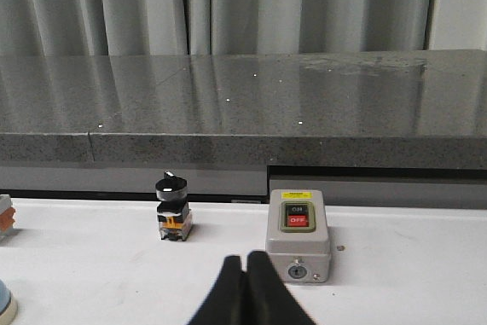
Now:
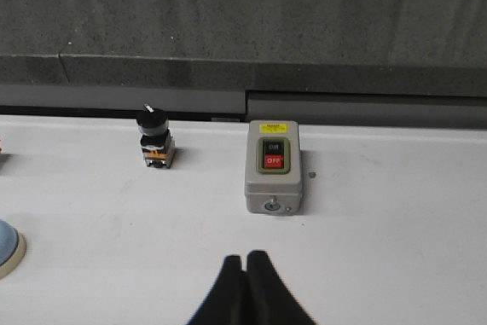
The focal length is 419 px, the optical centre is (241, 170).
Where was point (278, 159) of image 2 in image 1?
[302, 218]
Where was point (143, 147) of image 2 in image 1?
[159, 215]
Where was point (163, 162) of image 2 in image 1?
[179, 234]
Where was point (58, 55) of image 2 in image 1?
[88, 134]
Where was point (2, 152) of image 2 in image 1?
[15, 226]
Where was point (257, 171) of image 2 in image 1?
[280, 229]
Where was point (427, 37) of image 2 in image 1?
[447, 119]
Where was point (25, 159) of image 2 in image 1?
[36, 234]
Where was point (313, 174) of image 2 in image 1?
[342, 247]
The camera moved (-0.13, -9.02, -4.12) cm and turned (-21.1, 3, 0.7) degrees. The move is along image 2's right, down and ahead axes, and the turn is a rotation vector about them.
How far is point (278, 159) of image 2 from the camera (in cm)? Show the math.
Same point in image 1: (302, 218)
Lens distortion: small
Corrected for the turn = (302, 218) rotated by (21.1, -3, -0.7) degrees = (280, 61)
Parallax in y = 61 - 159 = -98 px
Pixels from centre = 61 - 170 = -109 px
Depth = (focal length * move down - pixels from centre * move ahead) / parallax = (419 * (-9.02) - (-109) * (-4.12)) / (-98) = (-3779.38 - 449.08) / (-98) = -4228.46 / (-98) = 43.1 cm
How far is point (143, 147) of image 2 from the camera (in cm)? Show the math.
Same point in image 1: (159, 215)
Lens distortion: small
Corrected for the turn = (159, 215) rotated by (21.1, -3, -0.7) degrees = (133, 59)
Parallax in y = 59 - 147 = -88 px
Pixels from centre = 59 - 170 = -111 px
Depth = (focal length * move down - pixels from centre * move ahead) / parallax = (419 * (-9.02) - (-111) * (-4.12)) / (-88) = (-3779.38 - 457.32) / (-88) = -4236.7 / (-88) = 48.1 cm
